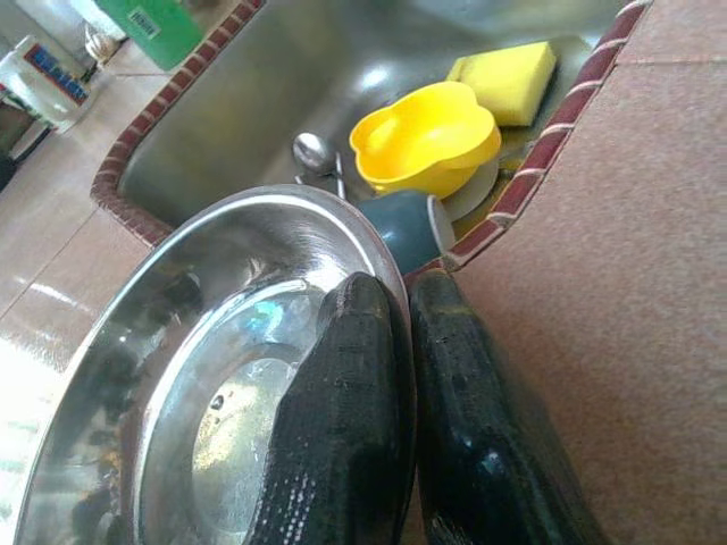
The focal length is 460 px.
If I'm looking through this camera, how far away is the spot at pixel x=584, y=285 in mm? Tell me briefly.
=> Close to 115 millimeters.
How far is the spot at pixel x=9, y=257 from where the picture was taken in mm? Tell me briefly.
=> I'd estimate 410 millimeters.
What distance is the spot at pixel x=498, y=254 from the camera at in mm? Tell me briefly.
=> 134 millimeters from the camera.
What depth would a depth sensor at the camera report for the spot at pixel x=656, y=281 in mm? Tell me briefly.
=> Estimated at 107 millimeters.
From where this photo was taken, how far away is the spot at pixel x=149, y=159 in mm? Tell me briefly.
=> Looks like 426 millimeters.
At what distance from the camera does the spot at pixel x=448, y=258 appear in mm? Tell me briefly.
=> Looks like 143 millimeters.
